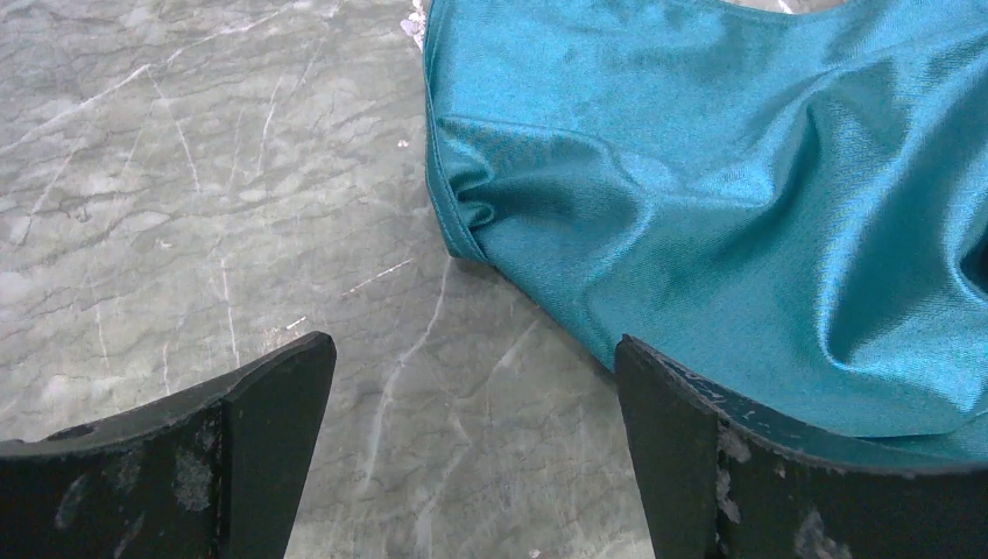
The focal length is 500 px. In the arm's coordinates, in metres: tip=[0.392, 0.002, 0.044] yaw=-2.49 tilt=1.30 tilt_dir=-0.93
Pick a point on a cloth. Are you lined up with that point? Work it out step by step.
Cloth: pixel (708, 162)
Where the gripper would land, going straight down: (469, 367)
Offset right in the image: about 0.093 m
Offset up in the image: about 0.082 m
Image right, in the arm's axes = (cos(yaw), sin(yaw)) = (cos(-2.49), sin(-2.49)) = (-0.795, -0.606)
Image up, in the arm's axes = (-sin(yaw), cos(yaw)) = (0.606, -0.795)
Move = offset right * image right + offset up * image up = 0.093 * (-0.795, -0.606) + 0.082 * (0.606, -0.795) = (-0.024, -0.122) m
Goal = tip + move = (0.392, 0.002) + (-0.024, -0.122) = (0.368, -0.120) m
Distance to move = sqrt((-0.024)^2 + (-0.122)^2) = 0.124 m
Lined up (within 0.02 m)? 0.124 >= 0.02, so no
